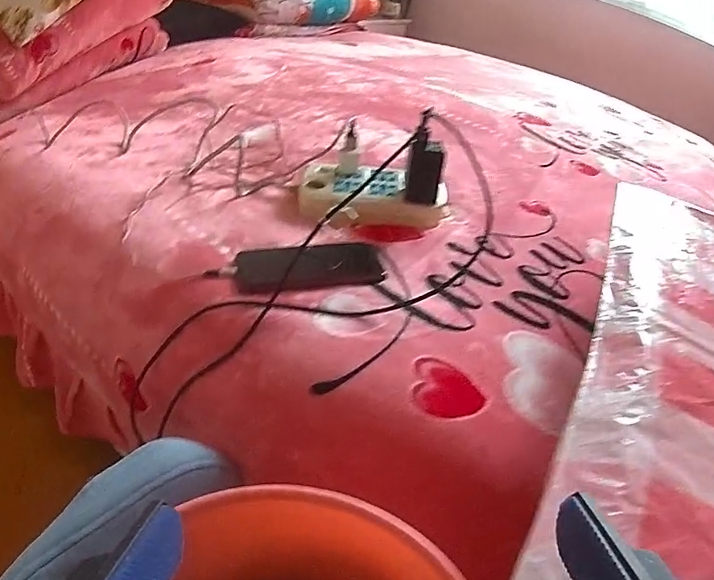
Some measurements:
**Question:** Could you check which is nearer to the camera, point (35, 109) or the blue-grey cushion at (119, 494)?
**Answer:** the blue-grey cushion at (119, 494)

**Question:** Say how much deeper point (125, 15) sits than the salmon-pink bin at (441, 566). Use millimetres. Roughly is fine.
**Answer:** 946 millimetres

**Question:** Give the depth of point (616, 547) relative to the camera. Use millimetres. Roughly is fine.
**Answer:** 76 millimetres

**Question:** Answer this for the image: point (628, 239) closer to the camera than point (581, 181)? Reply YES or NO.
**Answer:** YES

**Question:** Camera distance of point (478, 455) in millimetres? Roughly is fine.
**Answer:** 290 millimetres

